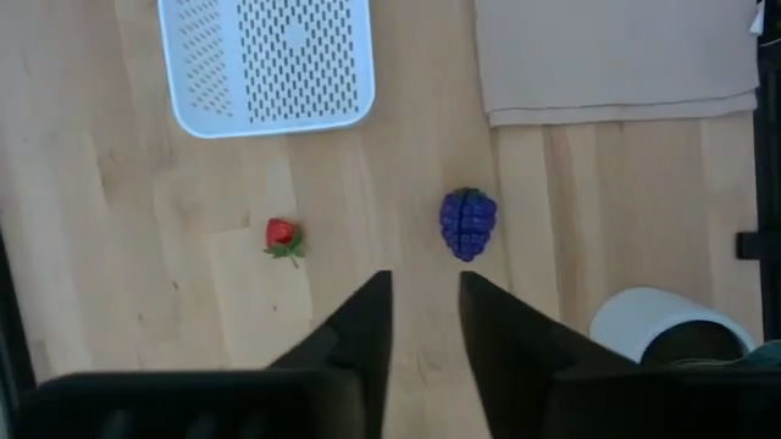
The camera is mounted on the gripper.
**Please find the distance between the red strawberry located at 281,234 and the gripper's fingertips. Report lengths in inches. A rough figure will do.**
11 in

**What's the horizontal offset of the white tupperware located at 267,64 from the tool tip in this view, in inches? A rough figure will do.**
5 in to the left

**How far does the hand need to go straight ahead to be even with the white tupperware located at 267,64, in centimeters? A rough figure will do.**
29 cm

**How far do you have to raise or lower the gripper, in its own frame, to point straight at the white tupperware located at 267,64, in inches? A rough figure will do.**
3 in up

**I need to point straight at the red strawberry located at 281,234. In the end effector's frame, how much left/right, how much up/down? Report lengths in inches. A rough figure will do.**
4 in to the left, 3 in down

